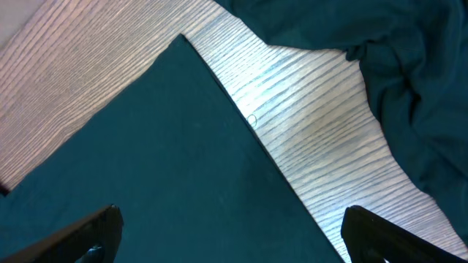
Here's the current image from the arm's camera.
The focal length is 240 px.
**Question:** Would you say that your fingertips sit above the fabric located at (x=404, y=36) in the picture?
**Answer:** no

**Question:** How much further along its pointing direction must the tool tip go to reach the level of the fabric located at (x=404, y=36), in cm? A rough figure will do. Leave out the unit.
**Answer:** 17

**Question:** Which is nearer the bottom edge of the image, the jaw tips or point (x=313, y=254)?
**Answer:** point (x=313, y=254)

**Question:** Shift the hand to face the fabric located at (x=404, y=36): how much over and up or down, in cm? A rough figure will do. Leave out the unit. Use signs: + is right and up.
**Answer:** (+16, +6)

